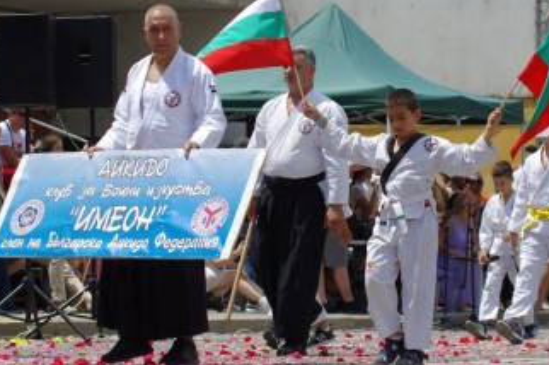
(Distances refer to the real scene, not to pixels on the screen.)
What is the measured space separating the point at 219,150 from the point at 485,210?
395 inches

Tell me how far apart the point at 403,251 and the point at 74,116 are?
25.3 metres

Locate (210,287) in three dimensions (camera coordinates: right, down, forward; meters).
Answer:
(-0.62, 1.01, 21.65)

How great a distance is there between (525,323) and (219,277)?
4.38 meters

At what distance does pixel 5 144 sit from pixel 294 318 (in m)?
9.07

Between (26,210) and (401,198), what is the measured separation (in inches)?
98.0

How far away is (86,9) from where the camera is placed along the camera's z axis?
36794mm

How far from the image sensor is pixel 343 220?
14.4 meters

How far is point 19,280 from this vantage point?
22.5 m

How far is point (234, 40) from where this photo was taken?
15.6 meters

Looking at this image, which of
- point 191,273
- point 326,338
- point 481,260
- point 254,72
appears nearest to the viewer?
point 191,273

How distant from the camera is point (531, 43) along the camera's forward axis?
114 ft

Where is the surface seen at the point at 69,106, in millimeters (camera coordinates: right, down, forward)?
(-1686, -623, 18372)

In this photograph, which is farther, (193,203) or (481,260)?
(481,260)

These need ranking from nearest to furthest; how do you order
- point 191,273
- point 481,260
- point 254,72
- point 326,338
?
point 191,273 → point 326,338 → point 481,260 → point 254,72

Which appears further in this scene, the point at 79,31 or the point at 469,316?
the point at 469,316

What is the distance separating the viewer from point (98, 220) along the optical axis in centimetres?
1374

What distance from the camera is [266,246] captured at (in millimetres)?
14661

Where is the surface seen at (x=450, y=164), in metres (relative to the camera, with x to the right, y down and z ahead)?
(1.06, -0.11, 13.36)

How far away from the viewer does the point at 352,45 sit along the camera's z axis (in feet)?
88.7

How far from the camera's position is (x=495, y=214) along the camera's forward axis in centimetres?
2260

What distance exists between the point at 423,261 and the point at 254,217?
2.02m

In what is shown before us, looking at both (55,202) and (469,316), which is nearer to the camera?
(55,202)
